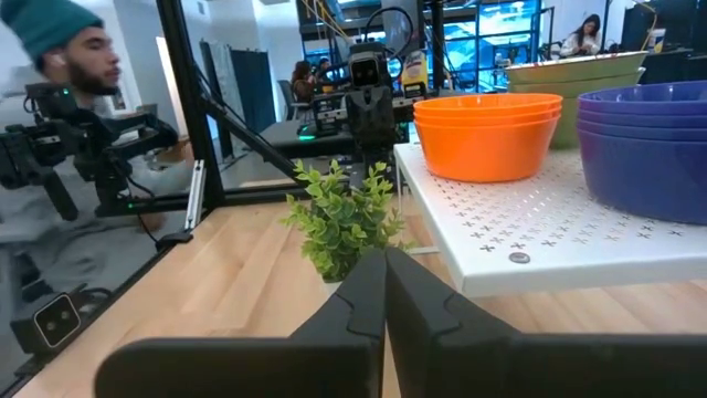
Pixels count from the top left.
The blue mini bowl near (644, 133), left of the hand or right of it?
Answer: right
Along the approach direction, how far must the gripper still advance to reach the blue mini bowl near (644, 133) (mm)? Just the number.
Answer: 87
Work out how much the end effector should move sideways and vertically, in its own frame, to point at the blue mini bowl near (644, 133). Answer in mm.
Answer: 140 to the right and 25 up
